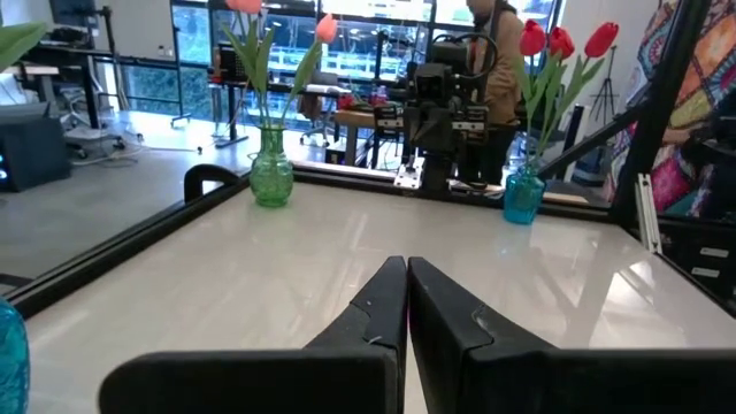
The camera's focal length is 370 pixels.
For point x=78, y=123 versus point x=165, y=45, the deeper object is point x=165, y=45.
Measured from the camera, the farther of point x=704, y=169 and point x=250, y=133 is point x=250, y=133.
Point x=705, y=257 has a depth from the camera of 0.69 m.
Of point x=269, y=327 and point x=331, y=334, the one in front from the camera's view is point x=331, y=334.
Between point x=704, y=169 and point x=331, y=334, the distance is 3.14 m.
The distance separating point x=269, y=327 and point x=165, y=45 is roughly 5.70 m.
